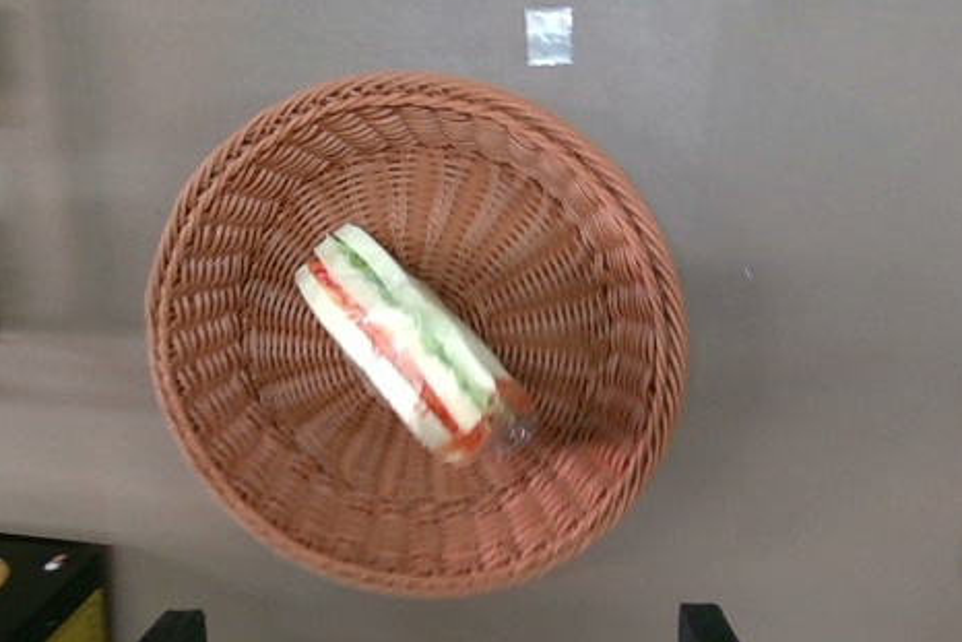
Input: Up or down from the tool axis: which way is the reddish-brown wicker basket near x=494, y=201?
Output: up
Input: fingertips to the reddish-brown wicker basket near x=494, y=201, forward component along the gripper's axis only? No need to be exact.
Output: approx. 31 cm
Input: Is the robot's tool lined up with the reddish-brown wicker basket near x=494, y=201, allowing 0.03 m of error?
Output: no
